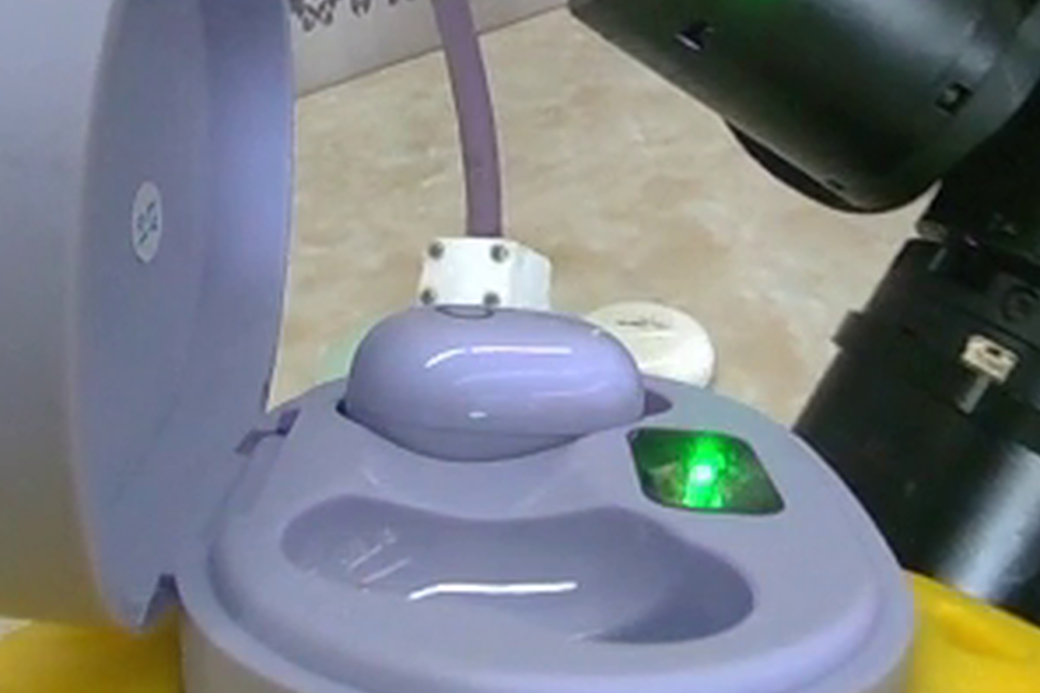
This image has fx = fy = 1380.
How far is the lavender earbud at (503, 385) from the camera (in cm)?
9.4
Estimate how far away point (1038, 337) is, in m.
0.21
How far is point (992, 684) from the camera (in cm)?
7.1
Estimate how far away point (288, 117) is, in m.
0.10
